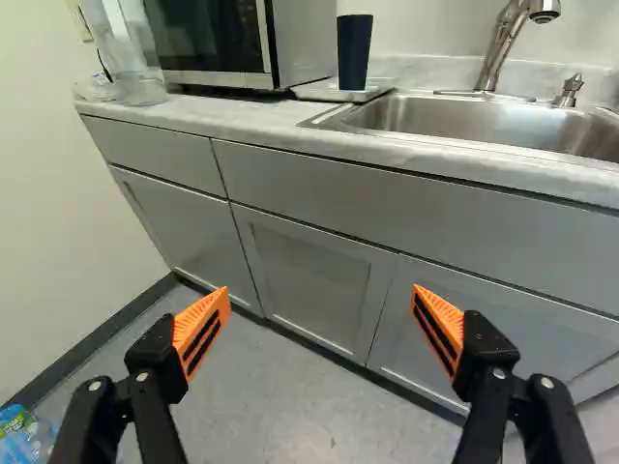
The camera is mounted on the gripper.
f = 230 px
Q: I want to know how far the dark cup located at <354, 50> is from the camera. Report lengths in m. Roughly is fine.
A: About 0.56 meters.
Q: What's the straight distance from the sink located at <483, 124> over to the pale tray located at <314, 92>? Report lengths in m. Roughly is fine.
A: About 0.48 meters, straight-line.
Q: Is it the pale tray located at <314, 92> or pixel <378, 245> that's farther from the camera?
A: The pale tray located at <314, 92> is the more distant one.
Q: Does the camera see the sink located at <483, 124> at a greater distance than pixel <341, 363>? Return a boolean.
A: false
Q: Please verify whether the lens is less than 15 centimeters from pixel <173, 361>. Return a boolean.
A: true
